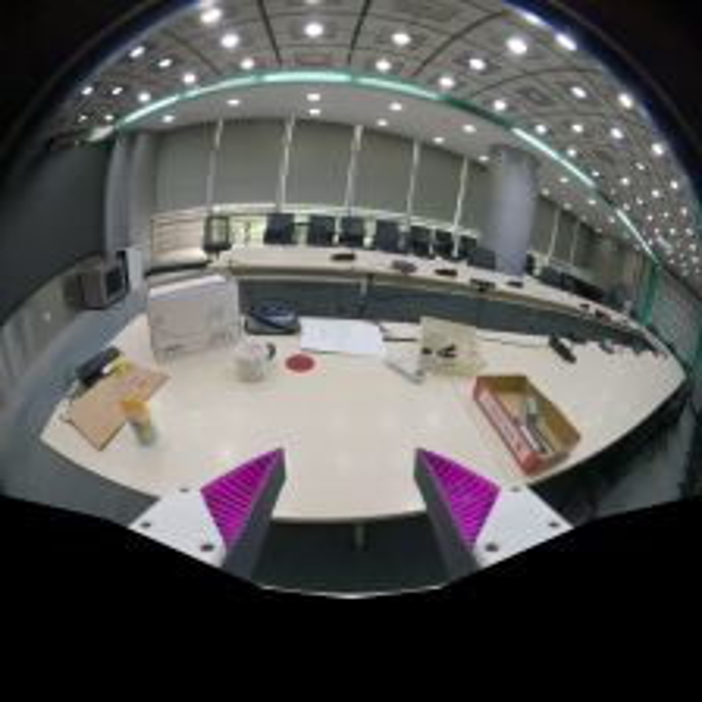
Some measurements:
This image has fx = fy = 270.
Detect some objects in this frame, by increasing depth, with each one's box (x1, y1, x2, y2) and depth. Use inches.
yellow glue bottle: [113, 357, 157, 445]; 16.2 in
open cardboard box: [473, 376, 583, 473]; 26.9 in
white mug: [235, 342, 276, 382]; 27.7 in
white cardboard box: [144, 273, 241, 364]; 29.5 in
red round coaster: [285, 354, 313, 373]; 33.6 in
white remote control: [385, 354, 426, 382]; 34.3 in
open cardboard box: [420, 317, 483, 379]; 36.3 in
white paper sheet: [301, 320, 385, 357]; 39.3 in
black office chair: [539, 266, 564, 288]; 130.3 in
black office chair: [467, 248, 495, 270]; 136.3 in
black office chair: [204, 216, 232, 257]; 171.0 in
black office chair: [307, 216, 335, 248]; 175.7 in
black office chair: [263, 213, 295, 244]; 179.2 in
black office chair: [373, 219, 404, 254]; 201.3 in
black office chair: [338, 216, 367, 248]; 202.3 in
black office chair: [411, 226, 432, 257]; 213.7 in
black office chair: [432, 229, 454, 260]; 228.9 in
black office chair: [458, 235, 476, 260]; 235.4 in

